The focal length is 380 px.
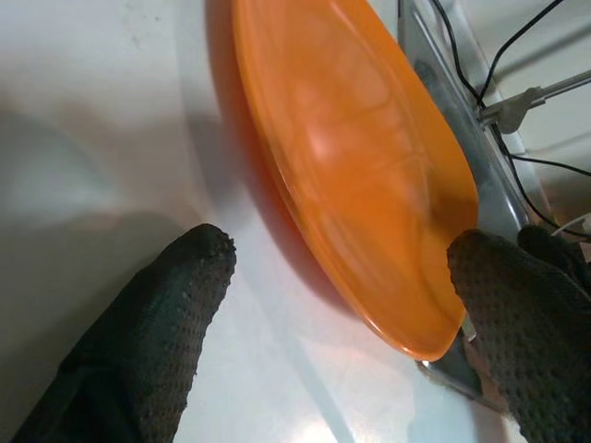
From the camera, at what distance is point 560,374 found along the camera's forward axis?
6.1cm

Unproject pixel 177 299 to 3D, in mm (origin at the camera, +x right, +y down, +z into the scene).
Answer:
(-23, 14, 71)

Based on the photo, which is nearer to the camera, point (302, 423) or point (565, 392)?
point (565, 392)

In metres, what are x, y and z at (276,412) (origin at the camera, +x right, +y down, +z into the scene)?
(-0.007, 0.064, 0.127)

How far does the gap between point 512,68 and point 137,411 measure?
2.159ft

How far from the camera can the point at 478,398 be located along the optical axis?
0.897 feet

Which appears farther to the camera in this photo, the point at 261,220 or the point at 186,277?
the point at 261,220

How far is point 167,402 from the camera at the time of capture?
6.6 centimetres

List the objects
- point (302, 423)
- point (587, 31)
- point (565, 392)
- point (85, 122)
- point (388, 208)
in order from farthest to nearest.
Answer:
point (587, 31)
point (388, 208)
point (302, 423)
point (85, 122)
point (565, 392)

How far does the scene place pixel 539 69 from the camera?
0.543m

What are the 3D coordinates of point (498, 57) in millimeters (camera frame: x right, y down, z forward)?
(287, -240, 524)

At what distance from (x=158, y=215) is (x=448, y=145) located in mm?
224

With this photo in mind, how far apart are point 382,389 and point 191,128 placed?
0.150 meters

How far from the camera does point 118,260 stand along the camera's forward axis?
95 millimetres

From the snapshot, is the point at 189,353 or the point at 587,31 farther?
the point at 587,31

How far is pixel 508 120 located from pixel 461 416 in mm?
427

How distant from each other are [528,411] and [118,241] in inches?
3.87

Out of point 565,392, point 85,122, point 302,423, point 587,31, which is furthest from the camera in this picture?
point 587,31

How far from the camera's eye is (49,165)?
8.9 cm

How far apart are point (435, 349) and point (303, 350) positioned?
0.059m

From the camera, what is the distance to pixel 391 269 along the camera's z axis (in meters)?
0.188

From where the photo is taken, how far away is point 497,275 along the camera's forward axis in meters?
0.081

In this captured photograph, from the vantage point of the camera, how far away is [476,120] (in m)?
0.546
